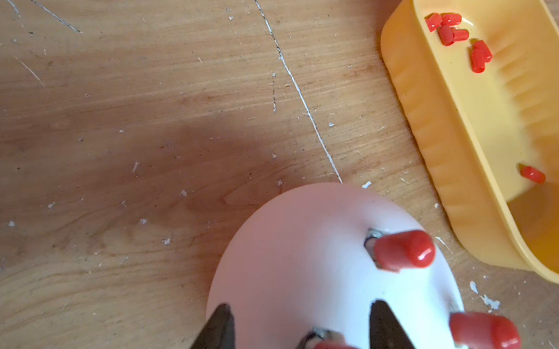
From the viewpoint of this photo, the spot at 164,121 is 22.0 cm away.
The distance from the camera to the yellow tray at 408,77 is 25.9 cm.
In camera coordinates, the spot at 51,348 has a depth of 18.4 cm.
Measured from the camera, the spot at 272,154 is 23.8 cm away.
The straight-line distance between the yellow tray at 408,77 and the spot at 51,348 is 28.0 cm.
